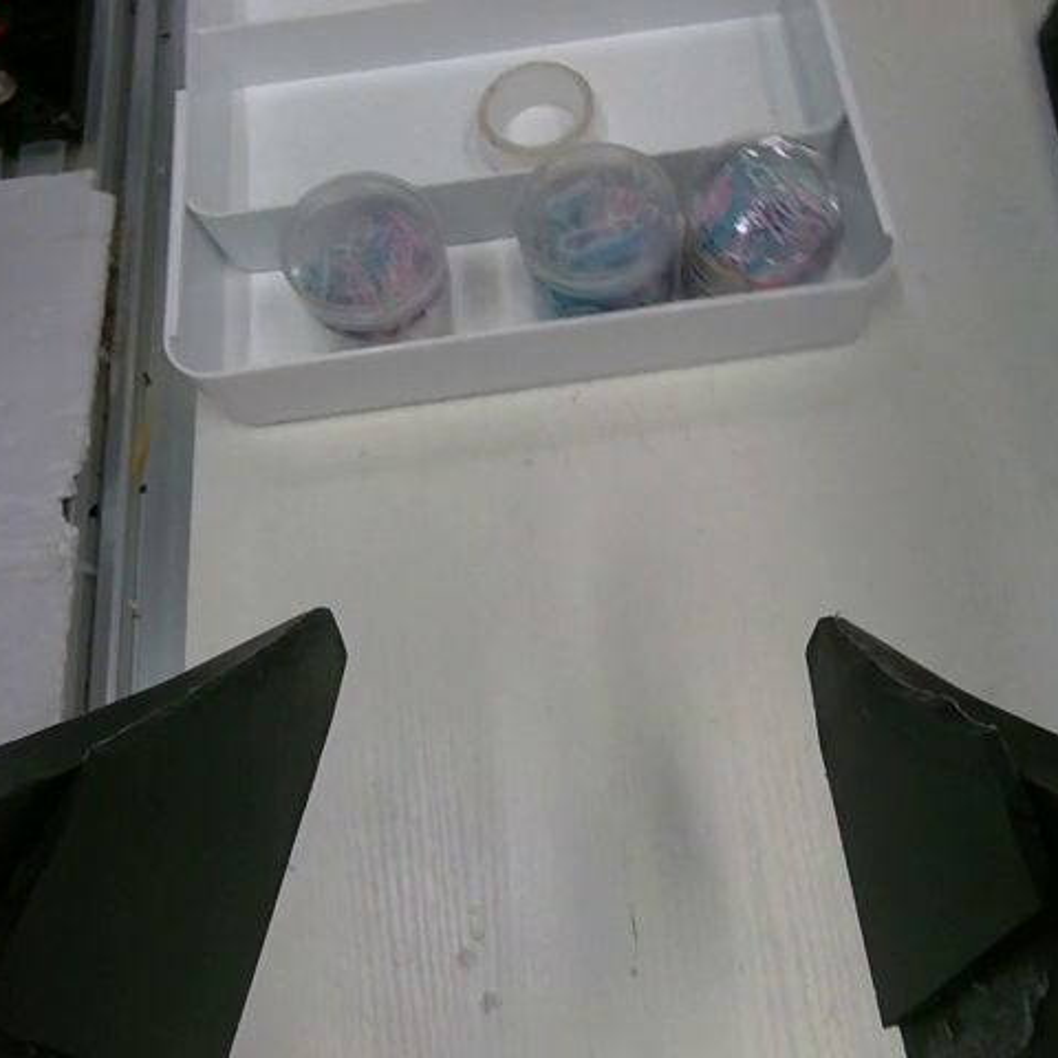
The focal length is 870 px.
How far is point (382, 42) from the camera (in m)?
0.385
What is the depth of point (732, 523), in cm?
32.6
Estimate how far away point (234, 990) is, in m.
0.111
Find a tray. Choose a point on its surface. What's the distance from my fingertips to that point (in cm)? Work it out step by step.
Where the fingertips would meet: at (572, 638), depth ≈ 14.9 cm
Tray: at (292, 100), depth ≈ 39.3 cm
Ahead = object depth − fingertip depth = 39.3 − 14.9 = 24.4 cm
Right of the fingertips ≈ -13.9 cm
Down from the fingertips ≈ -22.0 cm
Total distance = √(ahead² + right² + down²) = √(24.4² + (-13.9)² + (-22.0)²) = 35.7 cm
